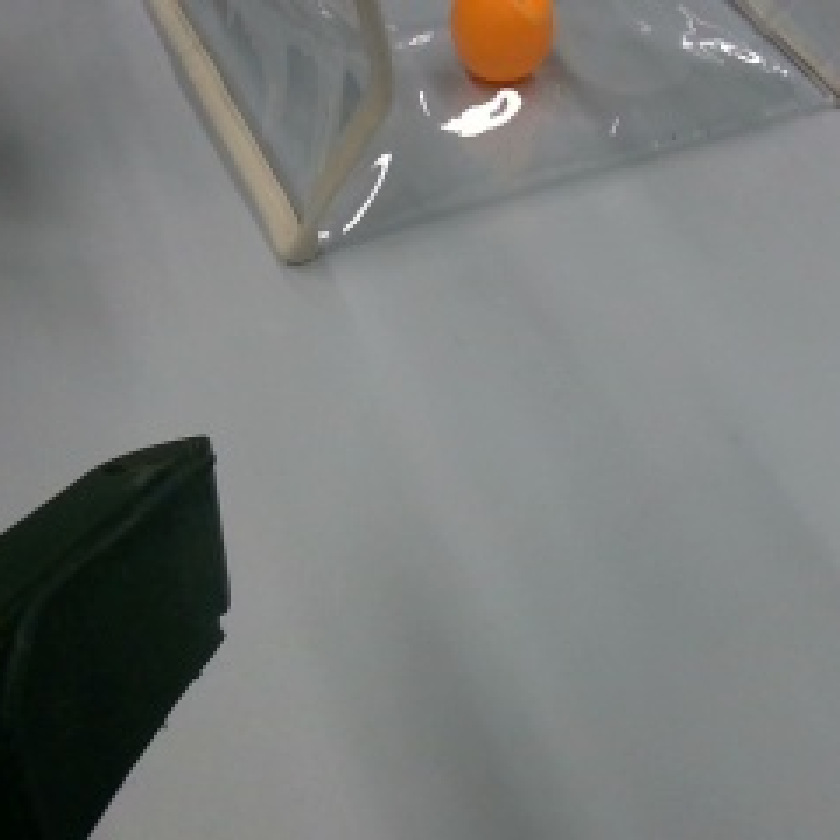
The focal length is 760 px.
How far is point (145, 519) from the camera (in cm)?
7.0
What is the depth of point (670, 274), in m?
0.264
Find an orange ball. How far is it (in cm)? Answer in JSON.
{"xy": [519, 40], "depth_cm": 28.8}
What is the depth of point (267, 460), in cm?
21.5
